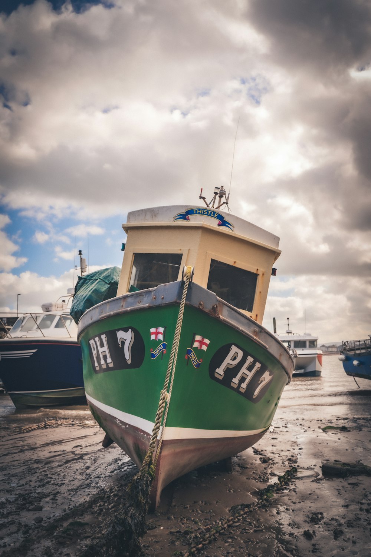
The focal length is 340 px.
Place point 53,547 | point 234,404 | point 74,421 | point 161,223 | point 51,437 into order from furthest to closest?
point 74,421 → point 51,437 → point 161,223 → point 234,404 → point 53,547

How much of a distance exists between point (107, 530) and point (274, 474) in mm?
2734

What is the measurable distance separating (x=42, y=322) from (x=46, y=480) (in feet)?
25.8

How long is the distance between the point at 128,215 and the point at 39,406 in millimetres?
8063

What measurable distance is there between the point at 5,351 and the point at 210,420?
8299mm

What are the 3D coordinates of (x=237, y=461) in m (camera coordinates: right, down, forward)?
(0.81, 2.86, 5.30)

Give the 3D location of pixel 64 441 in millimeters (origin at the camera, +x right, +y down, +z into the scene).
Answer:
(-2313, 3125, 6512)

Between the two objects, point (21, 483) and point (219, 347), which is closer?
point (219, 347)

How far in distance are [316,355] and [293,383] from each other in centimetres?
471

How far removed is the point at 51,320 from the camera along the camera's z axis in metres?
11.6

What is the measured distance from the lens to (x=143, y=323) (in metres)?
3.47

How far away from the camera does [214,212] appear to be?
15.2ft

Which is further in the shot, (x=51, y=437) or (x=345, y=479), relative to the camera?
(x=51, y=437)

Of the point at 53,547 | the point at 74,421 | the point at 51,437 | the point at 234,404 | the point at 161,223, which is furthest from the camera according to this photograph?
the point at 74,421

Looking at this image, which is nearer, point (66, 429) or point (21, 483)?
point (21, 483)

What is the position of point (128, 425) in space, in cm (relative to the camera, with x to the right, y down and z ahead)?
(-63, 163, 377)

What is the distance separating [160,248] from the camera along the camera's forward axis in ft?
15.3

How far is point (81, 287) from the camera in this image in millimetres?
6547

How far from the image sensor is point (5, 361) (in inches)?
393

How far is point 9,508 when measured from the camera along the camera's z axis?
11.6 feet

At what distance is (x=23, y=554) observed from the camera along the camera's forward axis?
8.83 feet

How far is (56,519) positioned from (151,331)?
6.60 feet

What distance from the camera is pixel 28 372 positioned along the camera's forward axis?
32.7 ft
